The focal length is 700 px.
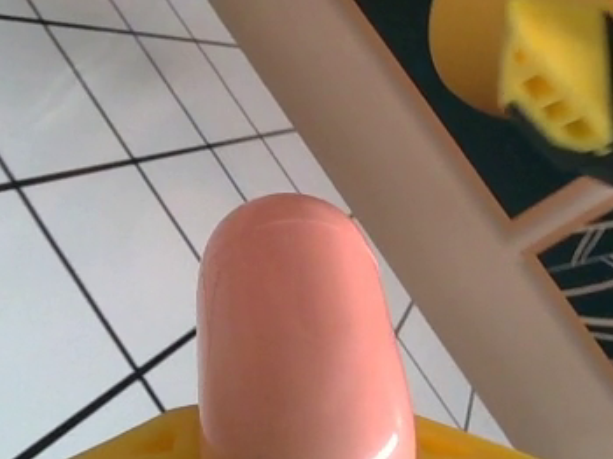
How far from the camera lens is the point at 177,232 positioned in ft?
1.293

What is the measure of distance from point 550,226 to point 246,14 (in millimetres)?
389

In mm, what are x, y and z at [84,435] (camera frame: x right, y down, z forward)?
(-84, 77, 263)

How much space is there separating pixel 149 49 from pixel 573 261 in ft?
1.500

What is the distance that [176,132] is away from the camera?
0.460 metres

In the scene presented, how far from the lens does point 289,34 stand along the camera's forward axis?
73.3 centimetres

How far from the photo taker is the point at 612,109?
249 mm

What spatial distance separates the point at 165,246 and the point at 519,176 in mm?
434

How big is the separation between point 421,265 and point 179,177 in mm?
369

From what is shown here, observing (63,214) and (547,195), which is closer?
(63,214)

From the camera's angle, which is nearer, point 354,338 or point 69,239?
point 354,338

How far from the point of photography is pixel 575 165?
265mm

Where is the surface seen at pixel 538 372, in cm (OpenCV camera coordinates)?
(23.7, 14.5, 72.1)

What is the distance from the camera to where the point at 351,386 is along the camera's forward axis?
0.210ft

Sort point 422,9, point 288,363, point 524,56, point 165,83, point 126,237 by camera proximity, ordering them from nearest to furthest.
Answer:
point 288,363, point 524,56, point 126,237, point 165,83, point 422,9

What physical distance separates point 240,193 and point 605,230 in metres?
0.388

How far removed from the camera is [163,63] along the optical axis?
19.93 inches

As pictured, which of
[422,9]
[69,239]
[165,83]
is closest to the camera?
[69,239]

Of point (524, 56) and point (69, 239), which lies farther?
point (69, 239)

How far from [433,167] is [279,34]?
0.217 meters

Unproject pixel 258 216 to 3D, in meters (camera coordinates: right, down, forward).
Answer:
(-0.005, -0.002, 0.078)

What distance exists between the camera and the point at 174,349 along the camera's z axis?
0.333m

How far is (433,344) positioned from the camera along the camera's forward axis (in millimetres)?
648
